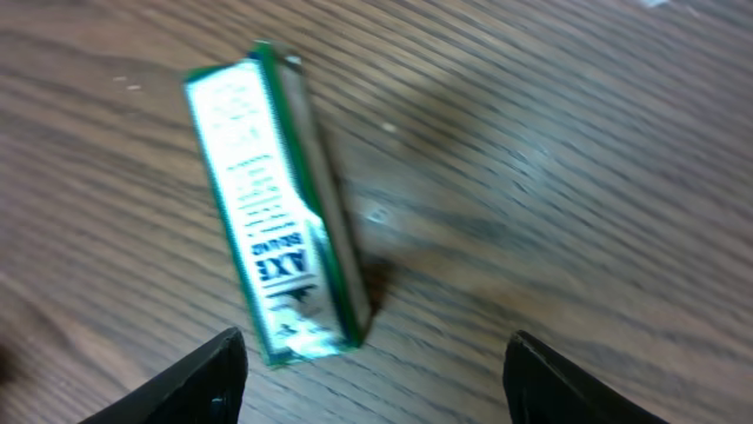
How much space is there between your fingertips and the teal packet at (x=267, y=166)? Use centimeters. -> 5.7
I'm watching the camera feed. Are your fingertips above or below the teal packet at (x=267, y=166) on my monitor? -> below
